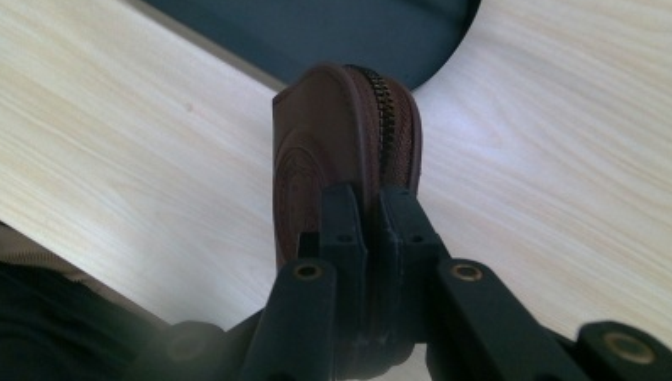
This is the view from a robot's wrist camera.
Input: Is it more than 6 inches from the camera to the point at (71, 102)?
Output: yep
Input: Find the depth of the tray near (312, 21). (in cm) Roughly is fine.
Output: 25 centimetres
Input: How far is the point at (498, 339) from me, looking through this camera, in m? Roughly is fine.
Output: 0.05 metres
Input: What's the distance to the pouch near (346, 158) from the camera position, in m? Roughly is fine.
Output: 0.12 metres
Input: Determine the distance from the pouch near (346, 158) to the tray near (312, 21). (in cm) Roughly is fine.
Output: 17 centimetres
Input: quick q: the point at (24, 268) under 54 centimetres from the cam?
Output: yep
